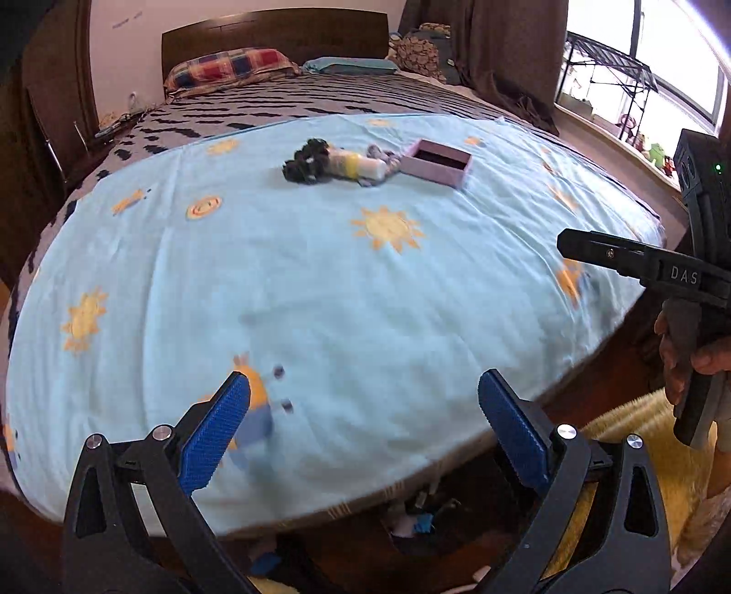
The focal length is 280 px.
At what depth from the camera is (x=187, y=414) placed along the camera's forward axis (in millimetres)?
75

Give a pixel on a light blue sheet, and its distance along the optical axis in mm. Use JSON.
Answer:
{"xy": [320, 283], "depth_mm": 189}

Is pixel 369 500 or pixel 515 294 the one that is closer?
pixel 369 500

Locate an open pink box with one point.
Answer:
(437, 163)

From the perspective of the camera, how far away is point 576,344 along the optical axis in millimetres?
200

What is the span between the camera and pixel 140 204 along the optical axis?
0.862ft

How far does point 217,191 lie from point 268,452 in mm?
278

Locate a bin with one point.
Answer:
(418, 521)

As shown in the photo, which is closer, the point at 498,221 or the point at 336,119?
the point at 498,221

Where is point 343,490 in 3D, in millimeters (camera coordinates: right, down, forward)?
(-13, 115, 135)

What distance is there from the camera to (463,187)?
29.9cm

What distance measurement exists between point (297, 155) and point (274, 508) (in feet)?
1.091

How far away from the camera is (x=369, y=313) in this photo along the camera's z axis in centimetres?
17.6

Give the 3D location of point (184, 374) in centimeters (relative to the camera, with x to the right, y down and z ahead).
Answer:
(-10.6, 4.7, 13.6)

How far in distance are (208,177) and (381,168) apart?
0.222 meters

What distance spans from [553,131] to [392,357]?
4.671 feet

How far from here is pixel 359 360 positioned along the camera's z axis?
0.511 feet

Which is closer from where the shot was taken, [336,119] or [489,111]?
[336,119]

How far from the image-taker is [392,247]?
21.9cm

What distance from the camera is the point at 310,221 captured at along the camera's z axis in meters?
0.237
